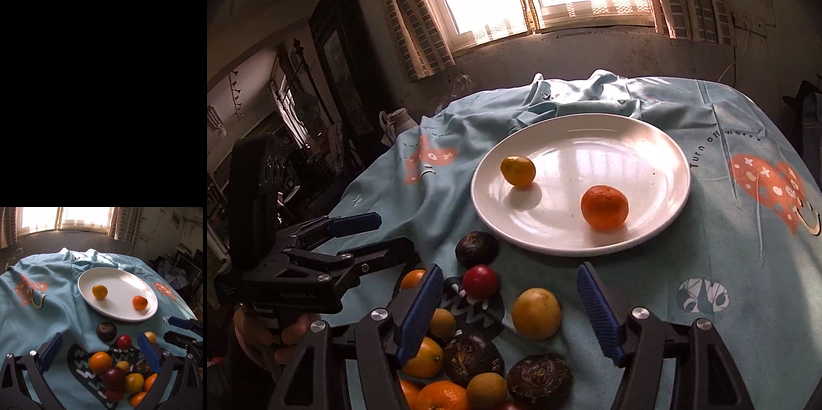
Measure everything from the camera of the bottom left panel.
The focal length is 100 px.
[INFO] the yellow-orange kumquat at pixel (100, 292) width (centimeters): 4.1
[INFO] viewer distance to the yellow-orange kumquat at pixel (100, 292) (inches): 9.5
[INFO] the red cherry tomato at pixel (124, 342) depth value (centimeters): 17.1
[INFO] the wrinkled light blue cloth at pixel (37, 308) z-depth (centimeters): 20.4
